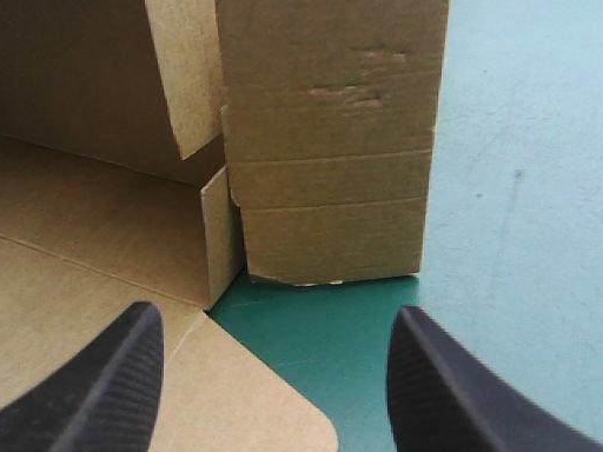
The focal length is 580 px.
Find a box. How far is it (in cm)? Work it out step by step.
Pixel: (333, 37)
Opposite edges: (226, 102), (433, 127)
Span in the image = √((433 - 226)² + (127 - 102)²) = 209 px
Physical span ≈ 10.2 cm
Distance = focal length · physical span / span in the image = 580 · 10.2 / 209 = 28.3 cm
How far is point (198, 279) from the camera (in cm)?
35.4
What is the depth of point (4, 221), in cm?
40.6
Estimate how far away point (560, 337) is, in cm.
30.8
